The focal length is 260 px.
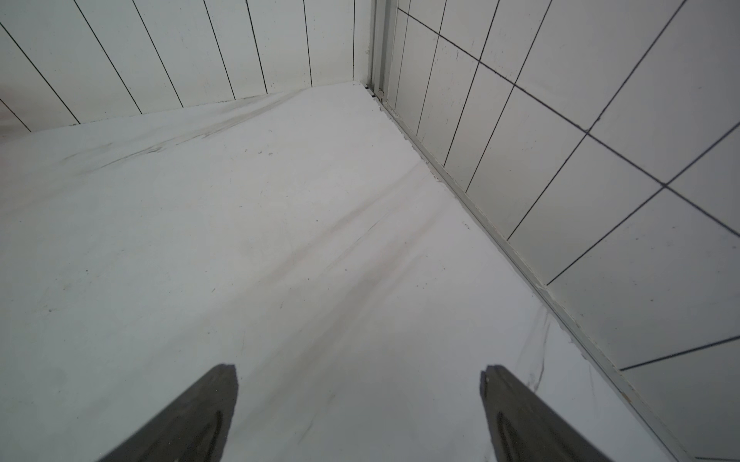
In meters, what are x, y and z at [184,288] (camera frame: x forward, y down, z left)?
(0.212, 0.044, 0.146)

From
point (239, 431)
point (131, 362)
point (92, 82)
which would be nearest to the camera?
point (239, 431)

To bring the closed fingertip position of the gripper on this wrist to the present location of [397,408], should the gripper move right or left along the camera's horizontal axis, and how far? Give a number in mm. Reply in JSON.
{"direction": "right", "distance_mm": 21}

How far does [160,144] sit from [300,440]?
13.84 inches

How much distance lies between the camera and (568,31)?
0.681 ft

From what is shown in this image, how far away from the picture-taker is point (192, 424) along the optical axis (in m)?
0.071

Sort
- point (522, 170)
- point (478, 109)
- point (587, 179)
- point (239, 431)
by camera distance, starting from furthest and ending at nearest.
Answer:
point (478, 109)
point (522, 170)
point (587, 179)
point (239, 431)

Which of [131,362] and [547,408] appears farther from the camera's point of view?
[131,362]

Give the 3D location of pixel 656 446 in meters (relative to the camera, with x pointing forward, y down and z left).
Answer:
(0.158, 0.123, -0.180)

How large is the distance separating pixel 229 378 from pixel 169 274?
0.176 m

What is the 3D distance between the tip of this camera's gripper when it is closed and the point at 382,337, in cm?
10.2

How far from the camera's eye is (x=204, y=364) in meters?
0.179

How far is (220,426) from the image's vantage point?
85mm

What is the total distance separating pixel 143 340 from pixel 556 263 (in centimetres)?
36.2

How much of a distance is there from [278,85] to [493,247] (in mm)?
399

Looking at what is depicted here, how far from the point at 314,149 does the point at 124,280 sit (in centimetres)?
22.3

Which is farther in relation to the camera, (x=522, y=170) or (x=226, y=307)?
(x=522, y=170)

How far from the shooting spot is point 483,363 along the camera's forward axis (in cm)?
18.4

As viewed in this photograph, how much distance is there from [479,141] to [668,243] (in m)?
0.189

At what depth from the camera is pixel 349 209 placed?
10.61 inches

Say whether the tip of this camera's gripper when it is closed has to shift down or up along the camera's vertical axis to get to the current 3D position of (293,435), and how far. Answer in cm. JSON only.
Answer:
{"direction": "down", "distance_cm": 6.5}

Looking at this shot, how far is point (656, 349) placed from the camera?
0.646ft

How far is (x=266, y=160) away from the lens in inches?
12.34

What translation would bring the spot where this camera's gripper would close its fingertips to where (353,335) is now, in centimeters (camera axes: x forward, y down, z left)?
(9.8, 2.3, 0.8)

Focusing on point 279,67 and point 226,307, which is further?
point 279,67

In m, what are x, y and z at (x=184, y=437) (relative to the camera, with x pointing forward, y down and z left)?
(0.068, 0.051, 0.047)

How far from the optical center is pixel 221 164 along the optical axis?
1.003 ft
